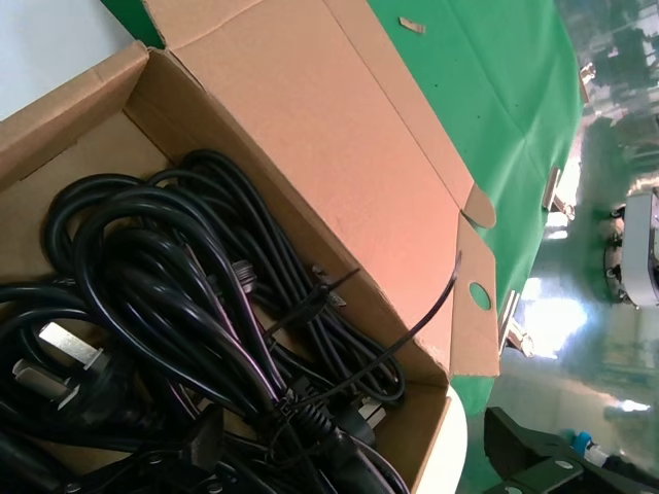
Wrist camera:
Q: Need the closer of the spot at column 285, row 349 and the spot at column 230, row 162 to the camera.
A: The spot at column 230, row 162
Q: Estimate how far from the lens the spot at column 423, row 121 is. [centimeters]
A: 35.2 cm
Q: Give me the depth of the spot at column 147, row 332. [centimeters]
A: 16.1 cm
